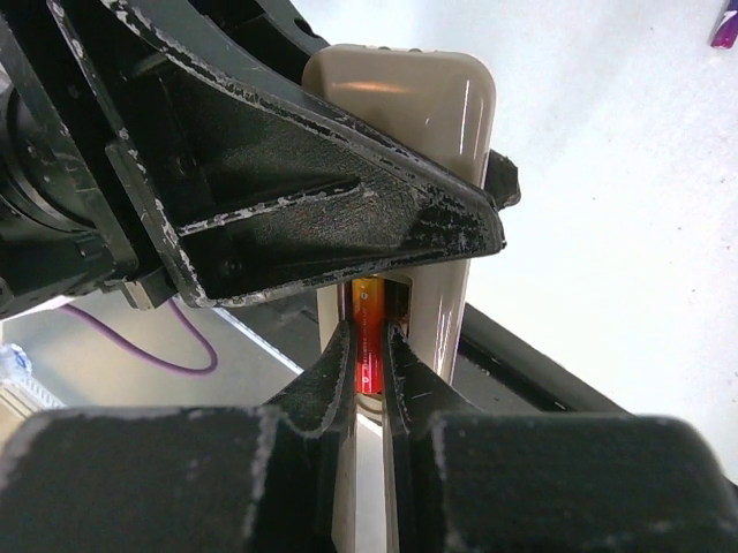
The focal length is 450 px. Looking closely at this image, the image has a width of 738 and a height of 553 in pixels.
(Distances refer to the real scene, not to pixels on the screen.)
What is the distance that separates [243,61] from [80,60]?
0.037 meters

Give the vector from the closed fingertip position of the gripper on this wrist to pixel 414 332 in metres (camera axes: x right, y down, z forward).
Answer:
(0.013, -0.001, -0.015)

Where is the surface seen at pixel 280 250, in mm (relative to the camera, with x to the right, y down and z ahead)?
(-26, -8, 128)

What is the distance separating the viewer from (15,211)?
16.2 cm

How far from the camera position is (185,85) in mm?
113

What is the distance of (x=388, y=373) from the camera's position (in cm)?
10.1

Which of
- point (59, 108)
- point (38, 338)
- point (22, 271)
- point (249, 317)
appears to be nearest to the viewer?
point (59, 108)

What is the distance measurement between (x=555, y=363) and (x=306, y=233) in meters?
0.293

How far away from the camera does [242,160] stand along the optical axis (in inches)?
4.63

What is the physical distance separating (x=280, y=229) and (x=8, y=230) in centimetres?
12.9

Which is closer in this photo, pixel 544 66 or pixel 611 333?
pixel 544 66

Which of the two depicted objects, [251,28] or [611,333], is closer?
[251,28]

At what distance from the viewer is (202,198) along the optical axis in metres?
0.124

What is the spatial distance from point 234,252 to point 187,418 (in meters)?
0.104

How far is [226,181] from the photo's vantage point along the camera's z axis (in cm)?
12.3

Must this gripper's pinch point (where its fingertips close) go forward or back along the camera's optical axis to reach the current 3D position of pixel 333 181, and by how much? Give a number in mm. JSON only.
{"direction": "back", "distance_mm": 38}

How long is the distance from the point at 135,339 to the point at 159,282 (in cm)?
48.6

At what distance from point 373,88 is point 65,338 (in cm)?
67.2

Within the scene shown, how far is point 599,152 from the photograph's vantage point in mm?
291

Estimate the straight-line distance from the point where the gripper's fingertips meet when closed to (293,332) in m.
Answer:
0.303

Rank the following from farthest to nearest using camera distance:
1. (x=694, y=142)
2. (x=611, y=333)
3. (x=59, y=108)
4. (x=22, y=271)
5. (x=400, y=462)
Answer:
1. (x=611, y=333)
2. (x=694, y=142)
3. (x=22, y=271)
4. (x=59, y=108)
5. (x=400, y=462)

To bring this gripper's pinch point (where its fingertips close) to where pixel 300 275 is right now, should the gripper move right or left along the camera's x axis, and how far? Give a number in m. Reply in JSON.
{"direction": "left", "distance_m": 0.019}

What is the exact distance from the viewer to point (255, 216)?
0.124 metres

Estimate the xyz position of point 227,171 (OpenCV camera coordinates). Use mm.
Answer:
(-39, -29, 121)

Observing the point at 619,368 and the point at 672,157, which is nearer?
the point at 672,157

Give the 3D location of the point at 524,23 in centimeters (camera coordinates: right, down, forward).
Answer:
(9.5, -16.3, 28.3)

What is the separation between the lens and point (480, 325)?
1.209 ft
